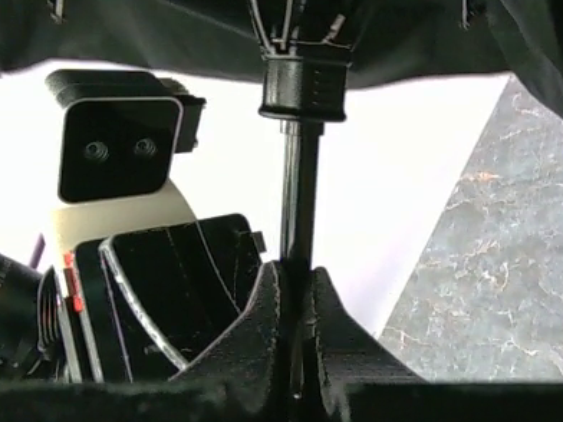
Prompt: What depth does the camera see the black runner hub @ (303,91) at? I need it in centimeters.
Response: 12.7 cm.

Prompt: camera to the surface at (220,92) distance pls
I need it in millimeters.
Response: 658 mm.

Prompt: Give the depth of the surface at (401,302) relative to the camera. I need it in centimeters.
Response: 67.8 cm.

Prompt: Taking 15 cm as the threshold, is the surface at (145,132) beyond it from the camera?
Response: Yes.

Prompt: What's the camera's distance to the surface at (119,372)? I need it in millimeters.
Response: 172 mm.

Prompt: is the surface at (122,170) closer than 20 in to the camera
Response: Yes.

